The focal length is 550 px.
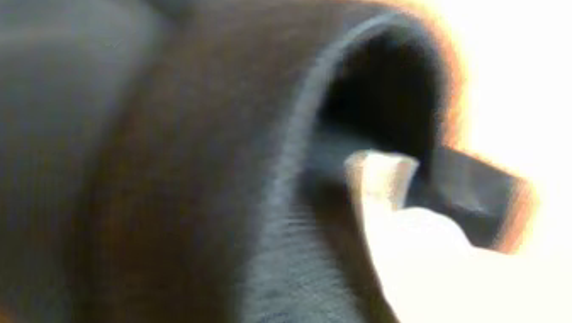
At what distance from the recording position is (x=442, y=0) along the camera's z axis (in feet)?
1.27

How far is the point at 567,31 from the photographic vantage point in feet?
1.62

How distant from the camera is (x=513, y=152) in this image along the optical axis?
16.78 inches

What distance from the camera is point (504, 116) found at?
0.42 meters

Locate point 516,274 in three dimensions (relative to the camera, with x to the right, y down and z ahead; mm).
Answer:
(178, 87, 416)

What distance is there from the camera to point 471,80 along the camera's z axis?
40.0cm

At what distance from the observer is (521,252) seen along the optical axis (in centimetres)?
42.1

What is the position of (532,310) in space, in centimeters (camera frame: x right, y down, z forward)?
(19.5, 11.8, 42.5)

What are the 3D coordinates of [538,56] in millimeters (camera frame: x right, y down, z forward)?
(208, -85, 460)

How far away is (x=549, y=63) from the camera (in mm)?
471

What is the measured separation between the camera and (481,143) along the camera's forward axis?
0.40 m

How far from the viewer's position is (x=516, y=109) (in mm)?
434
